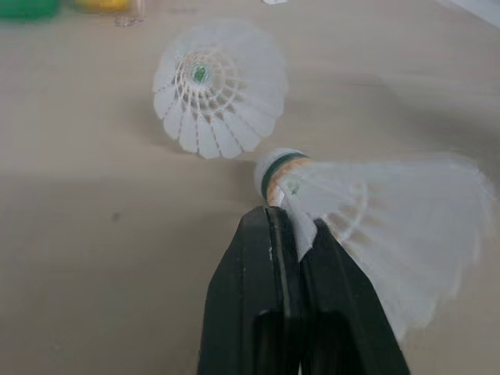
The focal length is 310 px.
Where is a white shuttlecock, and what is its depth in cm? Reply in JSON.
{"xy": [221, 85], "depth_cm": 17.0}
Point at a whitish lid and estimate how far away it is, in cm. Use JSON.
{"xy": [266, 167], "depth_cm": 13.4}
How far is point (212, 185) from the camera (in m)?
0.138
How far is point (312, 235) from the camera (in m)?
0.072
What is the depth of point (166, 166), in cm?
14.5
